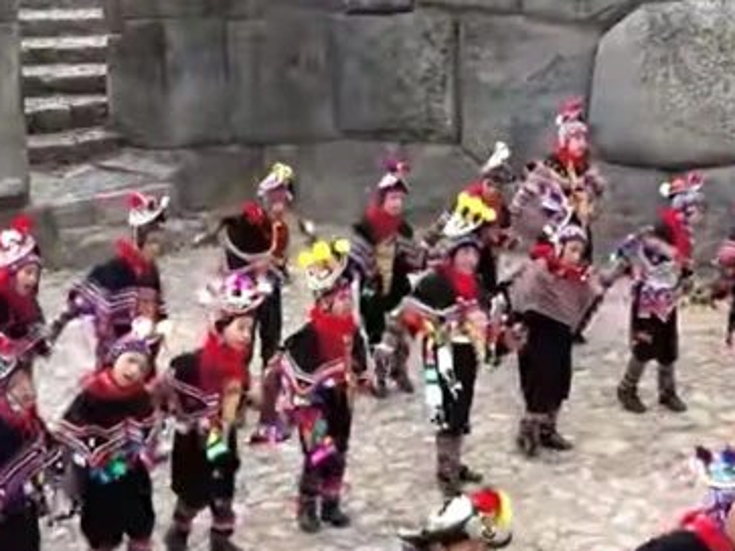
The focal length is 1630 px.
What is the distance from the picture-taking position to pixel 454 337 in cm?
744

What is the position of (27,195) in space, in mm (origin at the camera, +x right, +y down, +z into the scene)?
(-2440, -572, 11818)

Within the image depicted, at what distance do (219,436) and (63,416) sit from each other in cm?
69

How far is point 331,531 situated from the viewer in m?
7.30

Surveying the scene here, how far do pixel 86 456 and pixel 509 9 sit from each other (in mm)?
6540

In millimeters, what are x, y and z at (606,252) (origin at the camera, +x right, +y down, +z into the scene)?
(1693, -164, 11469)

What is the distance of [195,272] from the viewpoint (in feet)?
39.1

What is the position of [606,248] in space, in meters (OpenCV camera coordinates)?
(1.70, -0.19, 11.53)

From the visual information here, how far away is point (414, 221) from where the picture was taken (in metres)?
12.5

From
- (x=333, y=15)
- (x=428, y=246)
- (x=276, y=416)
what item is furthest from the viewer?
(x=333, y=15)

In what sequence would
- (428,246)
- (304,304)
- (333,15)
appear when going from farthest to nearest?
(333,15) > (304,304) > (428,246)

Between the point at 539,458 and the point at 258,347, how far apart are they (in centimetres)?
230

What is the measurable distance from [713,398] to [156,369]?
3.59 meters

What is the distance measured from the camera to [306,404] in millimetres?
7025

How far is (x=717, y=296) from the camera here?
27.4 ft

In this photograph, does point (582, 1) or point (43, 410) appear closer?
point (43, 410)

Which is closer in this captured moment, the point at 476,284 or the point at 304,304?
the point at 476,284

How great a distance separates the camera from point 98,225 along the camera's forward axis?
11942 millimetres

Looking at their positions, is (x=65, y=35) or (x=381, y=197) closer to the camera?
(x=381, y=197)

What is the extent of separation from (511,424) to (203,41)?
5.56 m

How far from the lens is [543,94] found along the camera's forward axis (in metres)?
11.8

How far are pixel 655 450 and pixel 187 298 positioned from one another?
4133 millimetres

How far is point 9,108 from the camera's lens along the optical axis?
37.9ft
